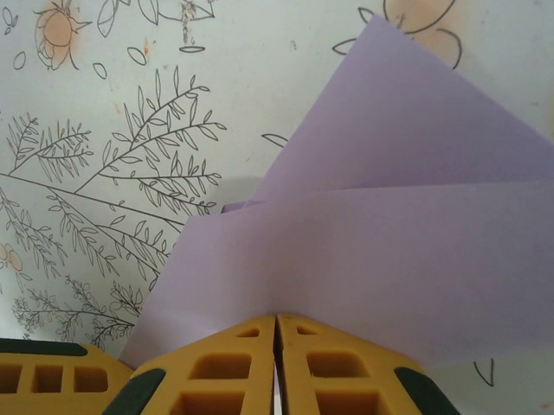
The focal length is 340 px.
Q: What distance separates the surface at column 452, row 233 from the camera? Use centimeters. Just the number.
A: 6.5
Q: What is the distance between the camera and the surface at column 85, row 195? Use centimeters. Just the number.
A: 11.7
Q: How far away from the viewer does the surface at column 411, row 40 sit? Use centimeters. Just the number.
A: 6.3
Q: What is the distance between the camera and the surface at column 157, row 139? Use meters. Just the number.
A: 0.097
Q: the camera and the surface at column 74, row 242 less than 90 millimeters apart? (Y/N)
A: N
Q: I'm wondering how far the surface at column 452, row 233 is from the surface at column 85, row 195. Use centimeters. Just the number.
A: 11.3
